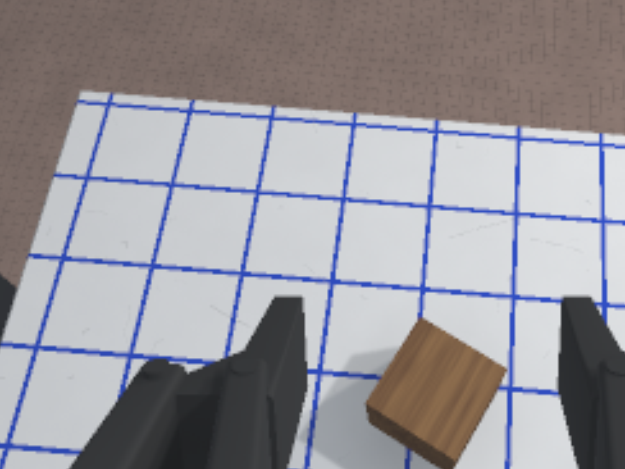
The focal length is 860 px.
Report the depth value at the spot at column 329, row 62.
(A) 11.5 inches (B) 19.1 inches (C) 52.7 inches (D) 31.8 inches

C

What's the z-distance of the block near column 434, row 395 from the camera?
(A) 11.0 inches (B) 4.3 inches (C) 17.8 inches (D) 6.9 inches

C

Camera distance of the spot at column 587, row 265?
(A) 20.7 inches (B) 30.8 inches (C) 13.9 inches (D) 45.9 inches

A

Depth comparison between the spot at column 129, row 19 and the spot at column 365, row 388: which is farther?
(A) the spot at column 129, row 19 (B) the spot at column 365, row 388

A

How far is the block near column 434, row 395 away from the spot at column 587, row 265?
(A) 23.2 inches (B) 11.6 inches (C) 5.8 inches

C

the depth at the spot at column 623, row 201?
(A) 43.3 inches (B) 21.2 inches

B

